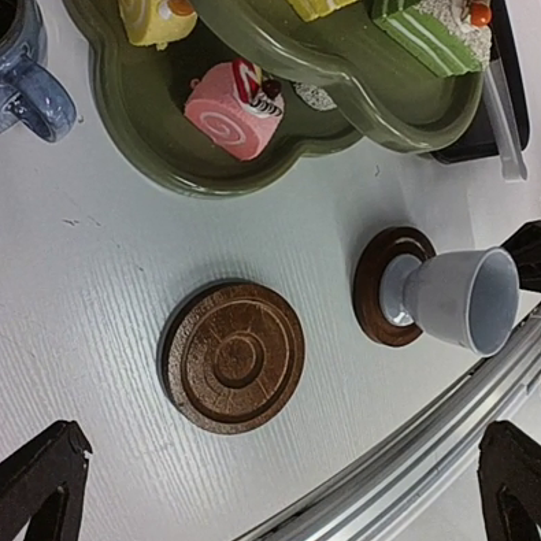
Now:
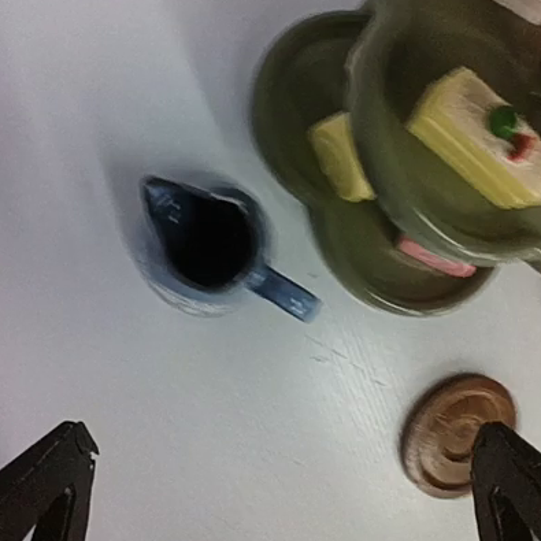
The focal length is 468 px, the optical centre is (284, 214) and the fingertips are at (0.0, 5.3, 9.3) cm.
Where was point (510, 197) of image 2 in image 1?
out of view
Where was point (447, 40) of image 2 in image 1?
out of view
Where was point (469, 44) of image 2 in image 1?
out of view
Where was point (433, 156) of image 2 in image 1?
out of view
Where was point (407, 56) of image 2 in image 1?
out of view
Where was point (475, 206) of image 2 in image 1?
[279, 8]
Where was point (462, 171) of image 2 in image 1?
out of view
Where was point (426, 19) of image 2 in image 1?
out of view
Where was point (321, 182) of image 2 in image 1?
[114, 21]
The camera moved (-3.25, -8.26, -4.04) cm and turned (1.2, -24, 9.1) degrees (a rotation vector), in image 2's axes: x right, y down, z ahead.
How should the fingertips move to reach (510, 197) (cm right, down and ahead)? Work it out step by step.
Match in image 1: out of view, so can't triangulate
Depth by eye: about 19.8 cm
Right of the camera: about 10.4 cm
Down from the camera: about -0.8 cm
From the fingertips = (right, down, depth) - fingertips = (10.4, -0.8, 19.8) - (0.0, 5.3, 9.3) = (10.4, -6.1, 10.5) cm
If I closed now, would that point be between the fingertips? no
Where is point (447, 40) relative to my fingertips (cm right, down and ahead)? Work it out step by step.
Match in image 1: out of view, so can't triangulate
Depth by eye: about 21.7 cm
Right of the camera: about 8.3 cm
Down from the camera: about -8.9 cm
From the fingertips = (right, down, depth) - fingertips = (8.3, -8.9, 21.7) - (0.0, 5.3, 9.3) = (8.3, -14.2, 12.4) cm
If I closed now, would that point be between the fingertips? no
